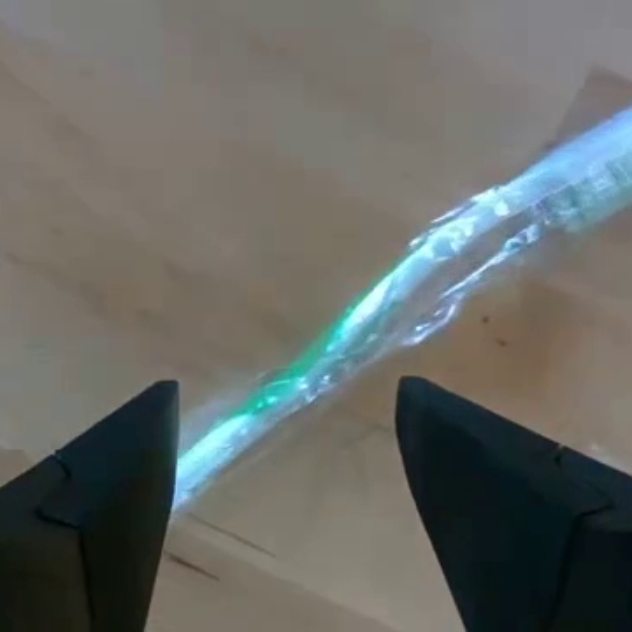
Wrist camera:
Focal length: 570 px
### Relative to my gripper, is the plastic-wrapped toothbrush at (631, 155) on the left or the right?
Right

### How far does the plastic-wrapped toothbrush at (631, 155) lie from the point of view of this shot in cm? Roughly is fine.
12 centimeters

